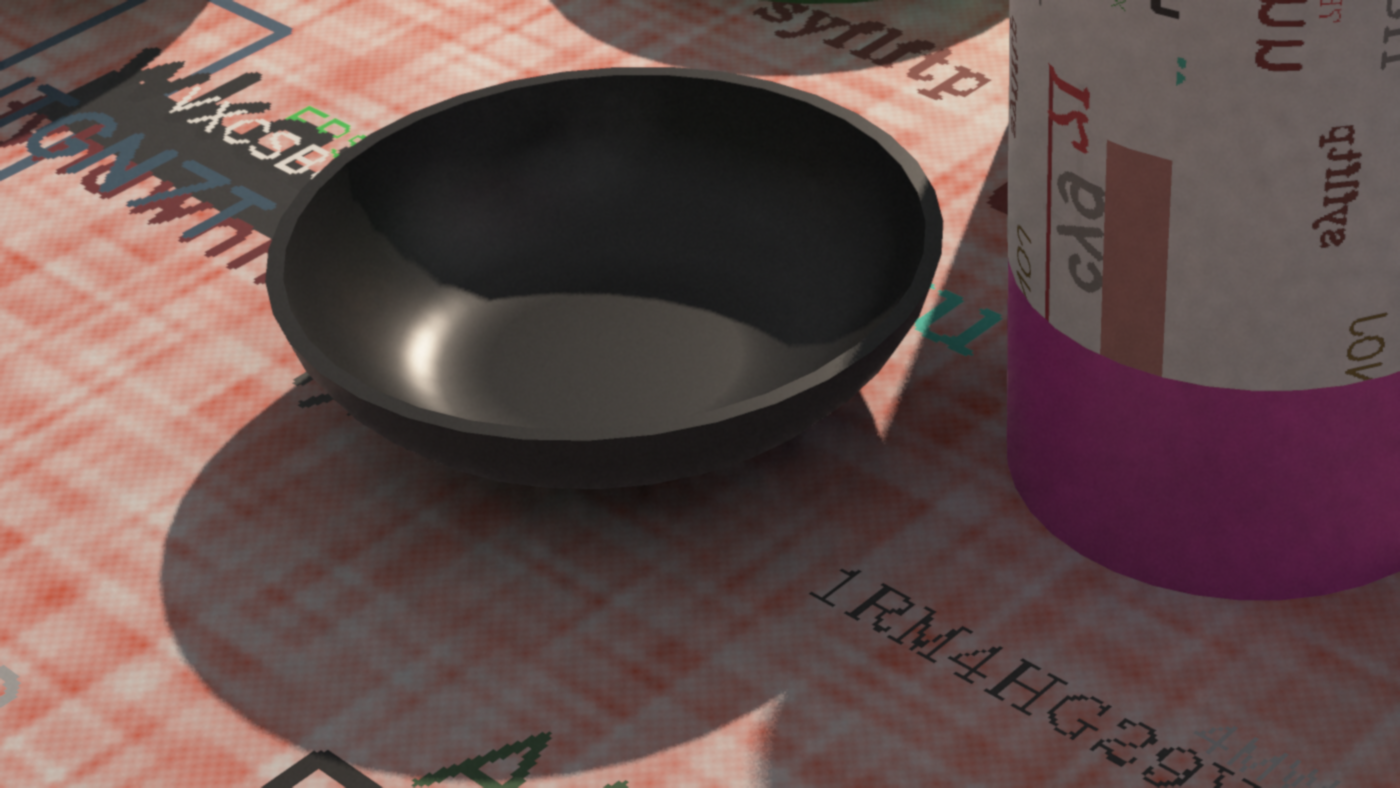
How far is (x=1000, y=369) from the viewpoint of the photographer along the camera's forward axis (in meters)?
0.486

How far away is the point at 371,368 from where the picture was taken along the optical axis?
0.479m

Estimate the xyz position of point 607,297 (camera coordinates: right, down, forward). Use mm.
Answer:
(-16, -17, 503)

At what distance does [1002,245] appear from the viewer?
51.7 cm

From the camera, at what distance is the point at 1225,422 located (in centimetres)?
41.5

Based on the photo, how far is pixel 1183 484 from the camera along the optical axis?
0.424m

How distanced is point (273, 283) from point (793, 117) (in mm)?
101

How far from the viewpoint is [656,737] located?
1.367 ft

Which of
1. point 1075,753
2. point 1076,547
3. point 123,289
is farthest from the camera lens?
point 123,289

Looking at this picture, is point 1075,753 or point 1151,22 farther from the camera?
point 1075,753

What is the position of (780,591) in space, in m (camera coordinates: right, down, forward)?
(0.013, 0.031, 0.442)

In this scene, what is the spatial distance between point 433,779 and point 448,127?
14.4 cm

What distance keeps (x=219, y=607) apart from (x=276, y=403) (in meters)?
0.054

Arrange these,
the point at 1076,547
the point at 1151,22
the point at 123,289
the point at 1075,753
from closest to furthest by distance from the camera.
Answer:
the point at 1151,22, the point at 1075,753, the point at 1076,547, the point at 123,289

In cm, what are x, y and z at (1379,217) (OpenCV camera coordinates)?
(9.5, -2.5, 39.4)

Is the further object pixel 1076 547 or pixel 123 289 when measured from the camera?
pixel 123 289

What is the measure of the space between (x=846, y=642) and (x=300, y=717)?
0.083m

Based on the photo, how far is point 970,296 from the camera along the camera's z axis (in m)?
0.504

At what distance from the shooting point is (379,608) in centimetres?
44.4

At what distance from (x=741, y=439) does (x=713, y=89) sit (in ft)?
0.329

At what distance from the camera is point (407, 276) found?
0.501 meters

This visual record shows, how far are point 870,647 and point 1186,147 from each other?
0.304 ft

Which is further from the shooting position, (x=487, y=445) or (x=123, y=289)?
(x=123, y=289)
